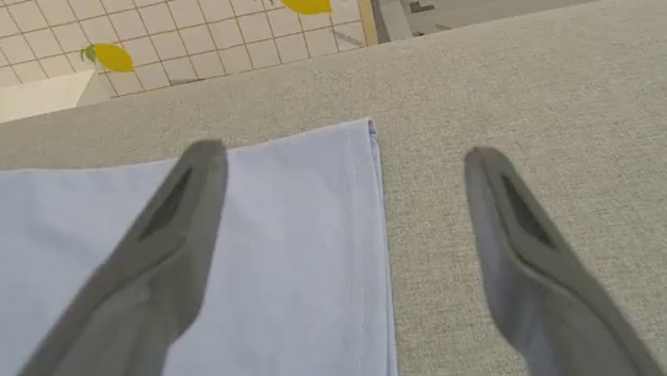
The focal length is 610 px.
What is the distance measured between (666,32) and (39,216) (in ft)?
1.381

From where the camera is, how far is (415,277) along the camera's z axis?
0.939 ft

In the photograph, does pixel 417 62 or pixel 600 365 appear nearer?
pixel 600 365

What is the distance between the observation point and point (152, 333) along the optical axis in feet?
0.253

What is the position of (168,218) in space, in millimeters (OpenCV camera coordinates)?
(-24, 4, 90)

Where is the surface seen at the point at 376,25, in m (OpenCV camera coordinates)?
(0.079, -0.289, 1.060)

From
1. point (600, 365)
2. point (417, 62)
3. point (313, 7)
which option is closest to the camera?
point (600, 365)

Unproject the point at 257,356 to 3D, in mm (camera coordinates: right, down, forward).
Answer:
(-32, 72, 271)

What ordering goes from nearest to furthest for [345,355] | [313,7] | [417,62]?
[345,355] < [417,62] < [313,7]

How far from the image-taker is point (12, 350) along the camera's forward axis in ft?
0.986

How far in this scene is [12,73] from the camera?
1020 mm

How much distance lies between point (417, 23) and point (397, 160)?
88.1cm

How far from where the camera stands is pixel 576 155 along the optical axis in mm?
323

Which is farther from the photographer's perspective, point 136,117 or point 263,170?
point 136,117

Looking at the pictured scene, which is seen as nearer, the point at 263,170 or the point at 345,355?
the point at 345,355

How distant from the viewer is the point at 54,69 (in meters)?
1.016

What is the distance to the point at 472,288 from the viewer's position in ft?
0.908

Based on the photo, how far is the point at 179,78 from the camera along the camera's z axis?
3.349ft

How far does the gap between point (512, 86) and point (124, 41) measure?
30.71 inches

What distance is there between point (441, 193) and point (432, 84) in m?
0.110

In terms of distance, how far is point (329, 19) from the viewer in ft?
3.177

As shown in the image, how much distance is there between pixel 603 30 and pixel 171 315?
1.363 ft
